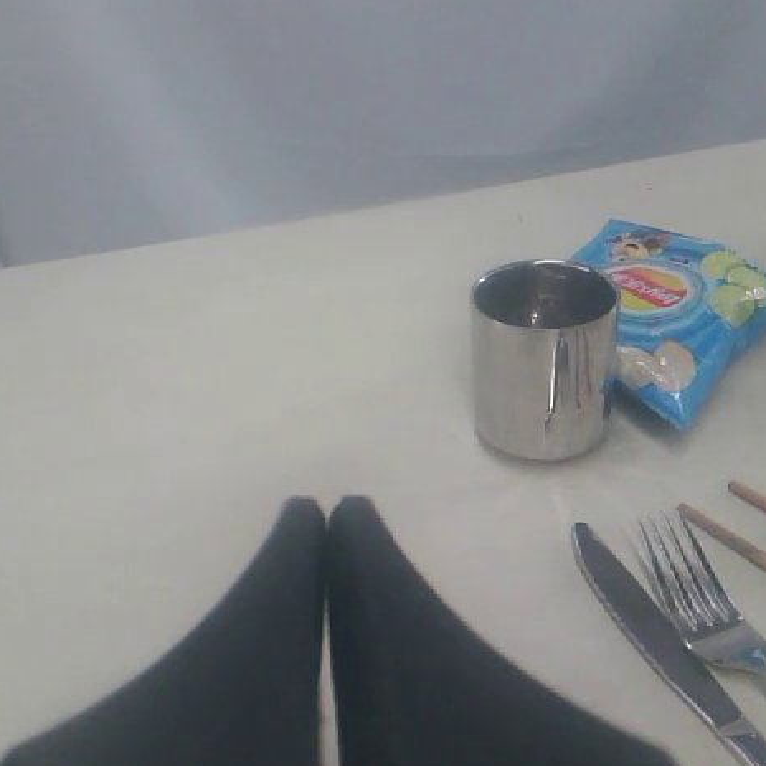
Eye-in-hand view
Would rotating the camera to the left push the blue chip bag near (680, 309) further from the centre of view? -> yes
Which half of the photo could be discarded by mistake without losing the part of the blue chip bag near (680, 309), left or right? -> left
Gust hitting the steel cup on its outward-facing side: would it move left or right in the photo? -> left
